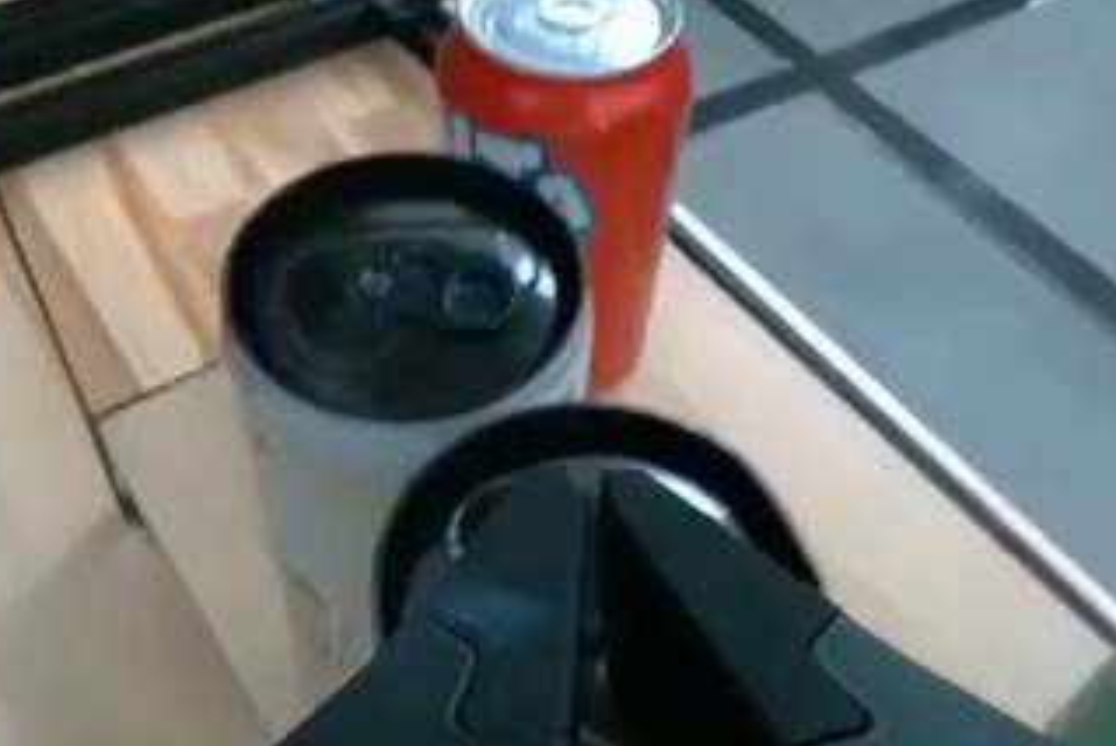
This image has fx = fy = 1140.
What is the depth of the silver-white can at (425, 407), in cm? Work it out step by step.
Physical size ~ 5.0 cm
Opposite edges: (258, 448), (585, 369)
Apparent size = sqrt((585 - 258)**2 + (448 - 369)**2) = 336 px
Depth = focal length * physical size / apparent size = 1140 * 5.0 / 336 = 17.0 cm
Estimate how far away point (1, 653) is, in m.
0.340
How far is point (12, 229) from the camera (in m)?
0.460
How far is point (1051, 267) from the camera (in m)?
1.633
